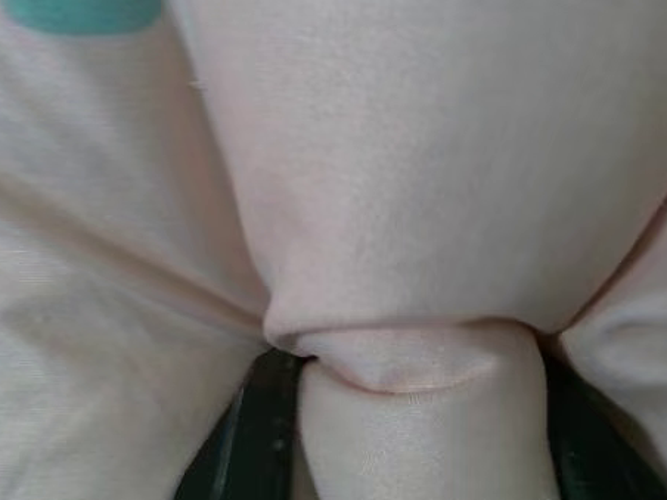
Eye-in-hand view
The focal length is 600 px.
Question: Work out how far the point at (232, 378) is from the camera's viewpoint.
Answer: 3.7 inches

Question: Find the depth of the point at (651, 329).
Answer: 3.0 inches

Question: please estimate depth for the point at (660, 115)
Answer: 2.5 inches

Question: Compute the depth of the point at (546, 133) in camera coordinates.
Answer: 2.4 inches

Question: the depth at the point at (574, 421)?
Answer: 3.1 inches

